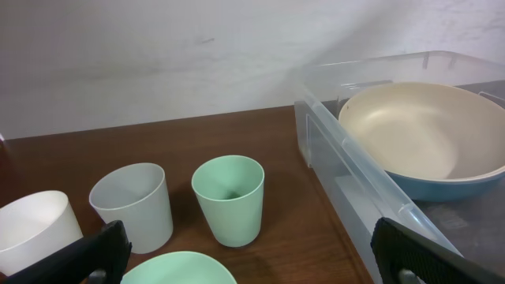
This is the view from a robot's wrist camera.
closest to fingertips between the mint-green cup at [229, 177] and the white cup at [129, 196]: the mint-green cup
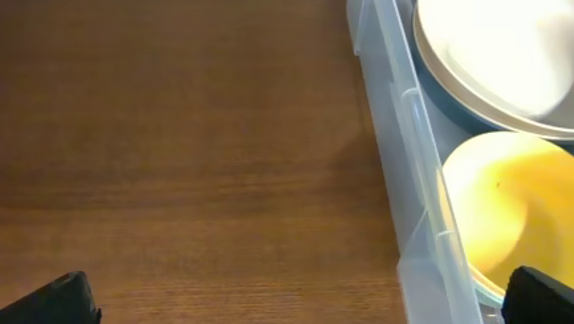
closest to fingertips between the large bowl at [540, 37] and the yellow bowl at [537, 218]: the yellow bowl
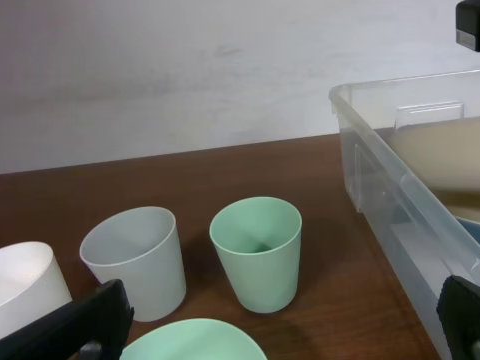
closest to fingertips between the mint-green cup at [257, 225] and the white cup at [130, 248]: the mint-green cup
